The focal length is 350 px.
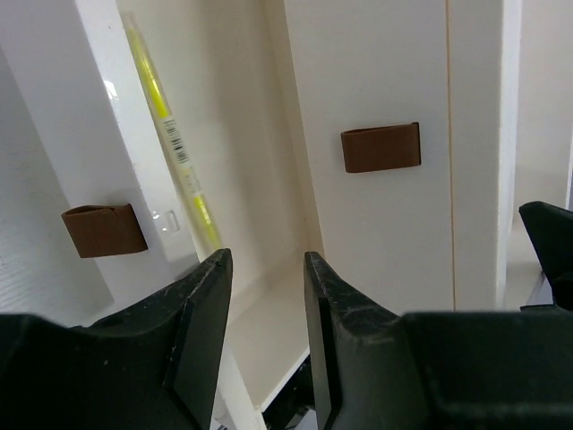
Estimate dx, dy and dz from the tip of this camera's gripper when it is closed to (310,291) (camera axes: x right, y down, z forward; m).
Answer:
(0.015, 0.007, -0.034)

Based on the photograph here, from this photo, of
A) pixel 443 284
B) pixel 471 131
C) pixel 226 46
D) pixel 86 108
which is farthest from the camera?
pixel 226 46

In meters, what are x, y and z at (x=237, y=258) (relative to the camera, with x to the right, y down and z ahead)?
(-0.031, 0.030, 0.263)

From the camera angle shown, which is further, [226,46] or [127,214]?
[226,46]

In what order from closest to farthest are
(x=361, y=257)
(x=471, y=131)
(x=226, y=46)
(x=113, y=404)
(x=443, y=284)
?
1. (x=113, y=404)
2. (x=471, y=131)
3. (x=443, y=284)
4. (x=361, y=257)
5. (x=226, y=46)

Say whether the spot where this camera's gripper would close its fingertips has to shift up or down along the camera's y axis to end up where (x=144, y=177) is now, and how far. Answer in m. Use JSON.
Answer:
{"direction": "up", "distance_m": 0.031}

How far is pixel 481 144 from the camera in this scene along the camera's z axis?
151 mm

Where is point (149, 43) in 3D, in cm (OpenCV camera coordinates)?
(-7.4, -9.9, 19.6)

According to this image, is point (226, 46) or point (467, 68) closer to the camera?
point (467, 68)

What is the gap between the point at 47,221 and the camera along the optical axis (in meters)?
0.23

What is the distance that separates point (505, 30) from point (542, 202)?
0.13 m

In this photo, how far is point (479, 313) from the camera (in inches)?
1.38

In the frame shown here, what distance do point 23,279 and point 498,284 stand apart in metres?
0.28

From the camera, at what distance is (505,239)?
17.1 cm

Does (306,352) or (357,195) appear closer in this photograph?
(357,195)

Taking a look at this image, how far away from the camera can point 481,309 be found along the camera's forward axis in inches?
7.07

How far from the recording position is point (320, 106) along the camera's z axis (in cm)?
18.9

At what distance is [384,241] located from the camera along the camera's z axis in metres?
0.20

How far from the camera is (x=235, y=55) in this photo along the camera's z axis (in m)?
0.24

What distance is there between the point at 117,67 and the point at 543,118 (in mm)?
313

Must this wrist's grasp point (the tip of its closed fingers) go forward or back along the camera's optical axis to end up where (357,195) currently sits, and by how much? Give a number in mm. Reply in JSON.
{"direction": "forward", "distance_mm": 46}

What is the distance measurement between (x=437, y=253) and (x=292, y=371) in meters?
0.11

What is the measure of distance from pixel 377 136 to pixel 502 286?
10.0 centimetres

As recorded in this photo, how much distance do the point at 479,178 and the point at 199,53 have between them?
0.17 m

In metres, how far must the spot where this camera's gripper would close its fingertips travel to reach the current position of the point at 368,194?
0.07

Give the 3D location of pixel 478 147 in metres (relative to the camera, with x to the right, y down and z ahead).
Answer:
(0.087, -0.031, 0.152)

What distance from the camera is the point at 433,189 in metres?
0.17
